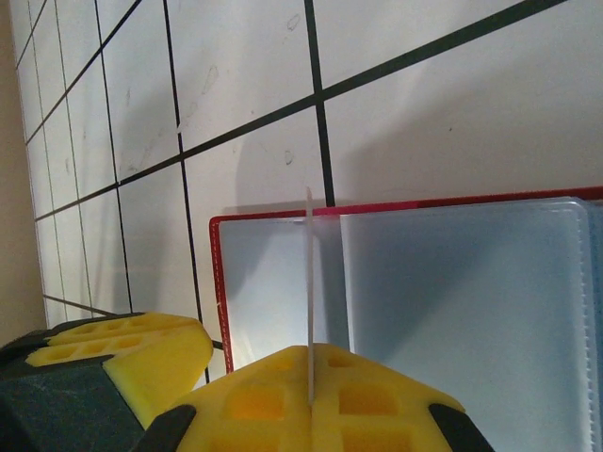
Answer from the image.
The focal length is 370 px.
What's the camera depth reading for pixel [317, 165] in mm? No need to be exact. -> around 132 millimetres
Pixel [499, 82] is how far from pixel [553, 341] in mm? No need to be exact. -> around 61 millimetres
how far apart pixel [412, 274] and pixel [560, 30]
[mm] No need to be exact. -> around 67 millimetres
Along the viewing direction, how far away is pixel [553, 341] in mm? No need to be exact. -> around 81 millimetres
At what distance from the camera does pixel [412, 274] appear in mm? No need to be exact. -> around 107 millimetres
If you measured straight from pixel [317, 165] to pixel [30, 213] with a ruler, what would you get in mm? No need to be exact. -> around 536 millimetres
Is pixel [226, 184] more remote from the camera than pixel [499, 82]? -> yes
